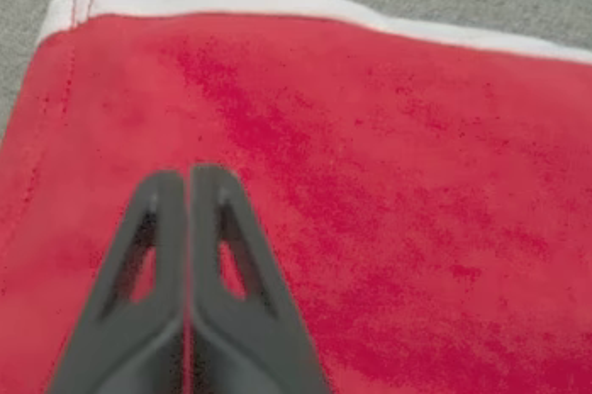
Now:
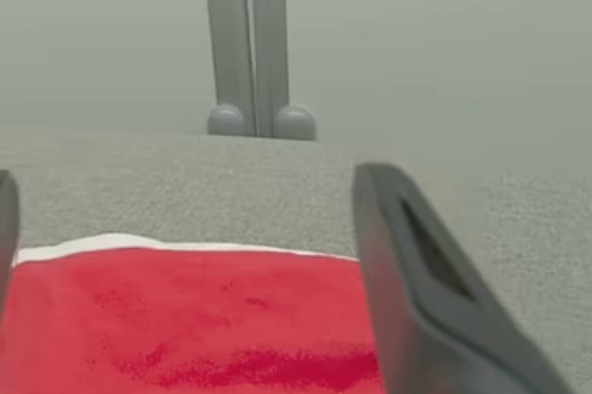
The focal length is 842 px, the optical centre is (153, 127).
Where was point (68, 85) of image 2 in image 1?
out of view
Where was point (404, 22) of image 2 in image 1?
out of view
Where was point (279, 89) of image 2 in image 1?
out of view
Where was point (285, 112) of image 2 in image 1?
out of view
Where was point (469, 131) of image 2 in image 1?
out of view
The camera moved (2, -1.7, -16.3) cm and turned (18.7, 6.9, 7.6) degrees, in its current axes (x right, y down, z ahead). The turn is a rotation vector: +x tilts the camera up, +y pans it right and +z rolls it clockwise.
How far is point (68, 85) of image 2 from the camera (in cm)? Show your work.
Same point in image 1: out of view, so can't triangulate
Depth ≈ 89.4 cm
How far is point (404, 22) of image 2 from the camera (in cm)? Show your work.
Same point in image 1: out of view, so can't triangulate
Depth ≈ 75.0 cm
